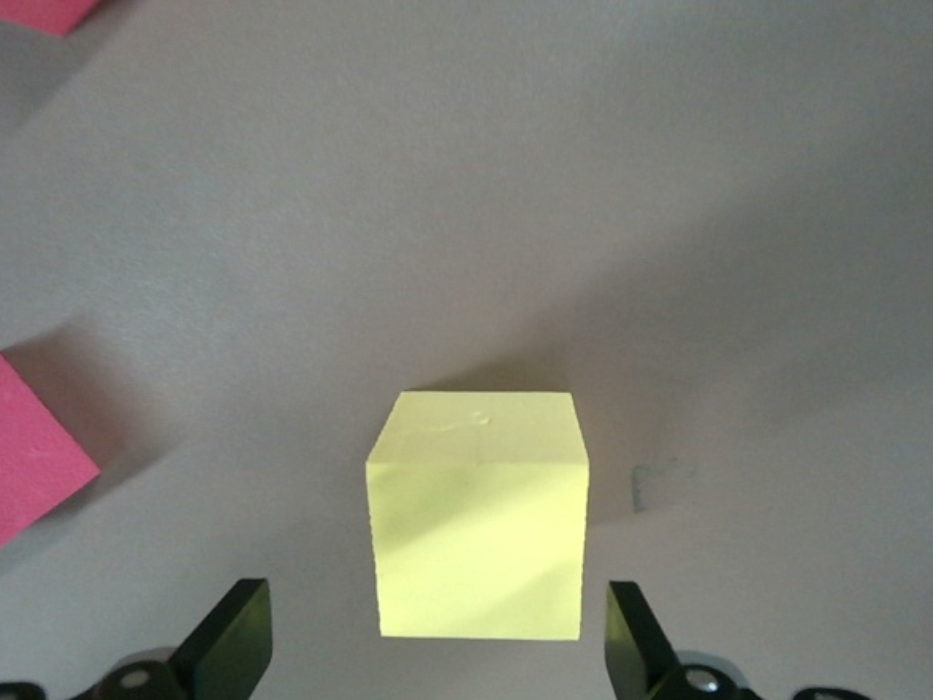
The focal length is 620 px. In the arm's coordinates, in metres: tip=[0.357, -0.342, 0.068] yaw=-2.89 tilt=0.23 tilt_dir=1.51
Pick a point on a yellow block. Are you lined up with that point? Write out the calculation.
Yellow block: pixel (477, 517)
Going straight down, the gripper lands at: (445, 577)
Gap right in the picture ≈ 0.009 m
Gap up in the picture ≈ 0.020 m
Picture right, in the arm's axes = (cos(yaw), sin(yaw)) = (cos(-2.89), sin(-2.89)) = (-0.969, -0.249)
Picture up, in the arm's axes = (-sin(yaw), cos(yaw)) = (0.249, -0.969)
Move = gap right × picture right + gap up × picture up = 0.009 × (-0.969, -0.249) + 0.020 × (0.249, -0.969) = (-0.004, -0.022) m
New position = tip + move = (0.357, -0.342) + (-0.004, -0.022) = (0.353, -0.364) m
Distance to move = √((-0.004)² + (-0.022)²) = 0.022 m
Lined up (within 0.02 m)? 0.022 ≥ 0.02, so no
